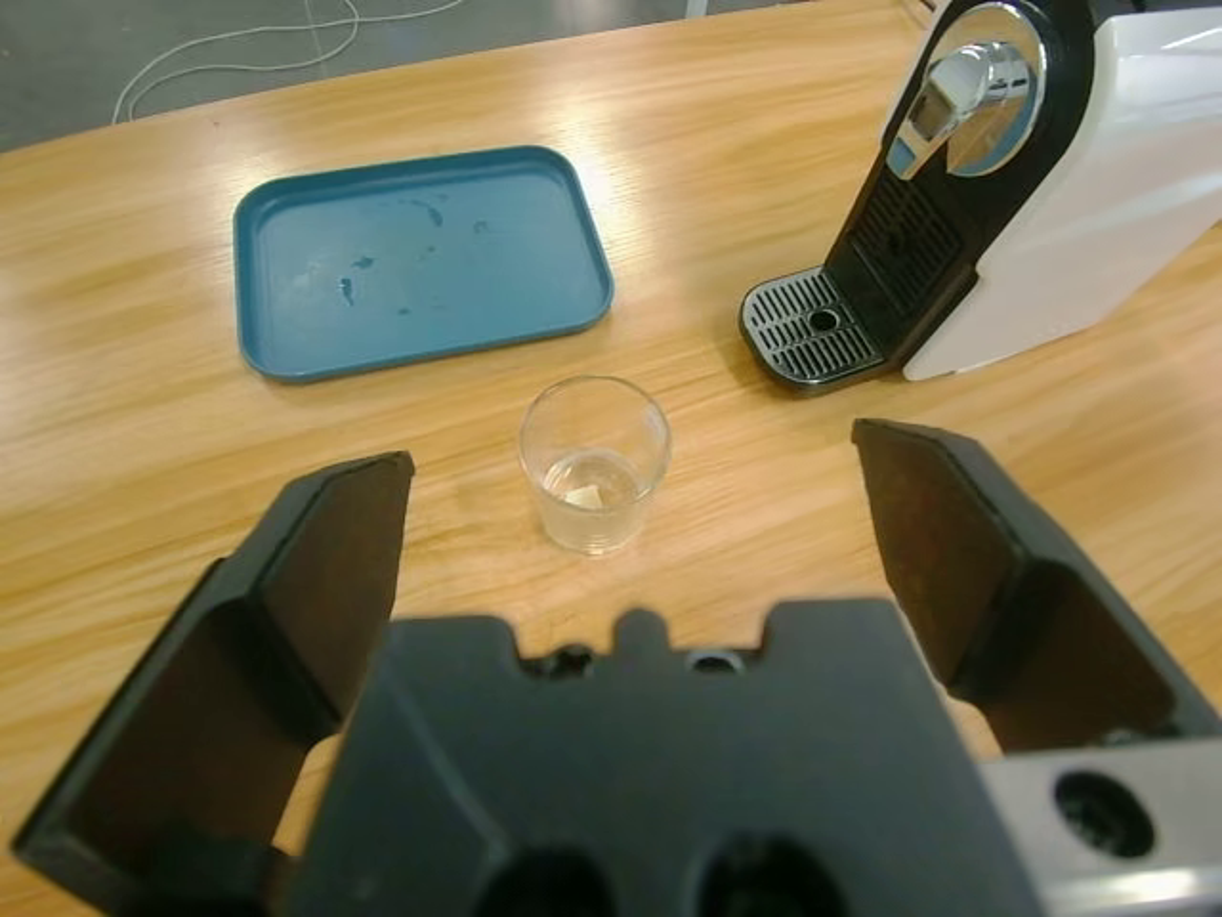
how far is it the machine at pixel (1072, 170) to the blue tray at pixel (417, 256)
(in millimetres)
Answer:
Close to 369 mm.
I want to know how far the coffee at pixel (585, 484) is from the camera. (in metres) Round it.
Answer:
I'd estimate 0.34 m.
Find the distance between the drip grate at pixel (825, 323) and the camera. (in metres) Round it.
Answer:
Its depth is about 0.38 m.
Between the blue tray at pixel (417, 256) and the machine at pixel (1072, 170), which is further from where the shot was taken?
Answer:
I think the blue tray.
